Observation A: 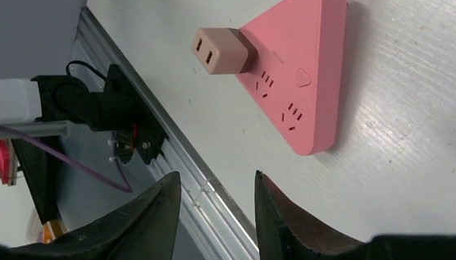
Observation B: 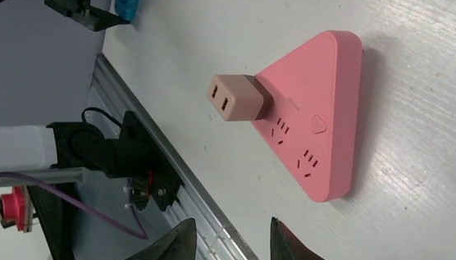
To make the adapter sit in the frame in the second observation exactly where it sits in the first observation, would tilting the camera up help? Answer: no
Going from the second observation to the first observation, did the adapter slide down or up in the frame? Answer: up
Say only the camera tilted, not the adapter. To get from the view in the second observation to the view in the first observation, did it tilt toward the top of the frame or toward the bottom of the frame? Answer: toward the bottom of the frame
